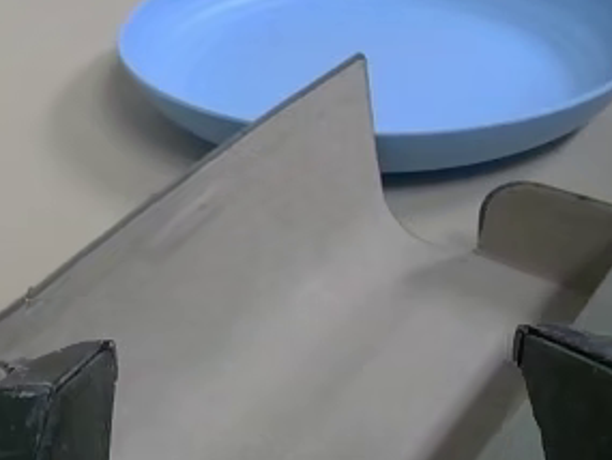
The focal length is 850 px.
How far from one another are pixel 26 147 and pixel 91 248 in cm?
14.7

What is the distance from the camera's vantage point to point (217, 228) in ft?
0.580

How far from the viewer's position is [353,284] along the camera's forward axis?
215 mm

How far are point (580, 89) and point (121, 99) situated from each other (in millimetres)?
161

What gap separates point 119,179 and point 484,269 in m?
0.115

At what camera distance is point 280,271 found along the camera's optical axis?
19.9 centimetres

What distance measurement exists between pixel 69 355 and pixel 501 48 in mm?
272

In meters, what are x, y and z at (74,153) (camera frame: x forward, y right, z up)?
(0.277, -0.077, 0.025)

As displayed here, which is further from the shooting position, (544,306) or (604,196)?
(604,196)

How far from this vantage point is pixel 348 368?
0.631 feet

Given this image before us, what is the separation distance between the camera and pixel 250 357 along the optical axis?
0.190 meters

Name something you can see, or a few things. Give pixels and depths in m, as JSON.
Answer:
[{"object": "case", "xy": [299, 392], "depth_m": 0.186}]

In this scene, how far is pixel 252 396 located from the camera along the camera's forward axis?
0.602 ft

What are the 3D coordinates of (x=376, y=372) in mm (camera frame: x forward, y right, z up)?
(192, 16, -33)

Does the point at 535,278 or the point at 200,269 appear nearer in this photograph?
the point at 200,269

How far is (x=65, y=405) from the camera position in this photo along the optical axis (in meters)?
0.079

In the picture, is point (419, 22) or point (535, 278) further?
point (419, 22)

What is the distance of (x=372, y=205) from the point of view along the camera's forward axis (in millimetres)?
228
